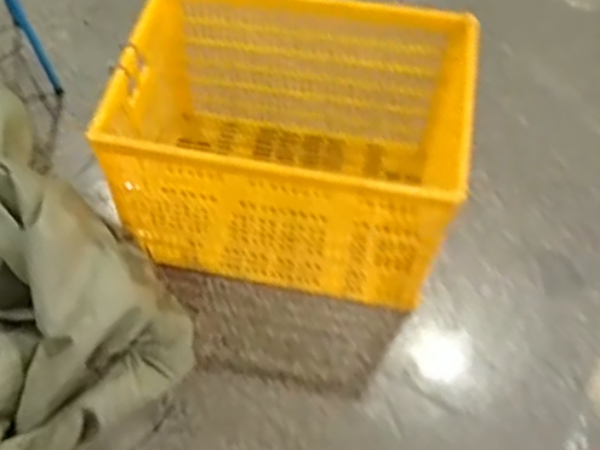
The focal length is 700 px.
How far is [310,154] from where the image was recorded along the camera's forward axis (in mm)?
1741

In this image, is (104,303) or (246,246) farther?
(246,246)

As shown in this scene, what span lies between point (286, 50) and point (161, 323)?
0.711 m

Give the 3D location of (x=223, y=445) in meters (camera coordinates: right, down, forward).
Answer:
(-0.150, 0.427, 1.351)

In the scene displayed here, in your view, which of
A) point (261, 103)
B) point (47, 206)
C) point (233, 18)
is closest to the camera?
point (47, 206)

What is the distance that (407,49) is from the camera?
5.105 feet

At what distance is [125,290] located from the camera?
52.25 inches

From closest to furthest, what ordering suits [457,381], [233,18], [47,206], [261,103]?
1. [47,206]
2. [457,381]
3. [233,18]
4. [261,103]

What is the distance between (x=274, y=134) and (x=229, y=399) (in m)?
0.682

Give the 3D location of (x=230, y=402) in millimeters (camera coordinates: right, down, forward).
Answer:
(-141, 355, 1402)

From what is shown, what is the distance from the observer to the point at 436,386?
56.72 inches

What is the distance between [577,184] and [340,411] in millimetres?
832

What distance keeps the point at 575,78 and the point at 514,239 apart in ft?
2.018

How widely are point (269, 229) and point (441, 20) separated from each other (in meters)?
0.550

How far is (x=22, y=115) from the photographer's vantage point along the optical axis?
5.273ft

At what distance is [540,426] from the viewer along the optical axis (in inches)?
55.23

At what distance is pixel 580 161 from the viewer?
183.1 cm

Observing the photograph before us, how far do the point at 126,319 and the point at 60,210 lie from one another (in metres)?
0.242

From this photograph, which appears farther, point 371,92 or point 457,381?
point 371,92

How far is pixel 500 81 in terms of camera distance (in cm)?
194.0

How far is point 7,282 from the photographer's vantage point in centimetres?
132.5

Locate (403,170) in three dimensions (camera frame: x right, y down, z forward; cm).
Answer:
(24.7, -13.4, 175.9)

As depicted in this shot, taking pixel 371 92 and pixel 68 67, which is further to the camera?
pixel 68 67
